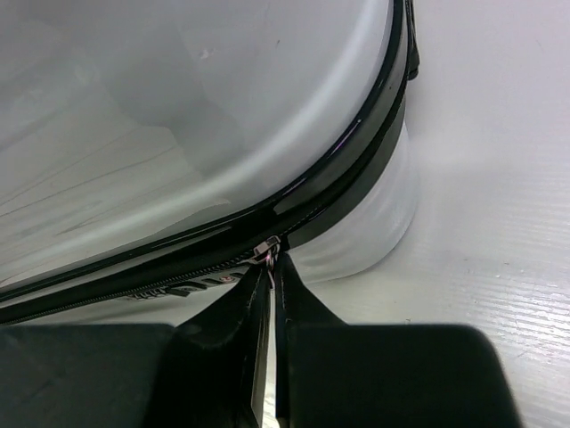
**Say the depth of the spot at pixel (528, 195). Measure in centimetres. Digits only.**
19.0

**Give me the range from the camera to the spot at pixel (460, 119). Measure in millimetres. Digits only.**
222

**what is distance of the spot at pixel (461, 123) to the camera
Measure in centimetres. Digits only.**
22.1

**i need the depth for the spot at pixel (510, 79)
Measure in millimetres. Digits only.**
216

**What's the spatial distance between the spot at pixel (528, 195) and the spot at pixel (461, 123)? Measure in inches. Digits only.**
2.4

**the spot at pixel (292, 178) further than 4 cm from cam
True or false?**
True

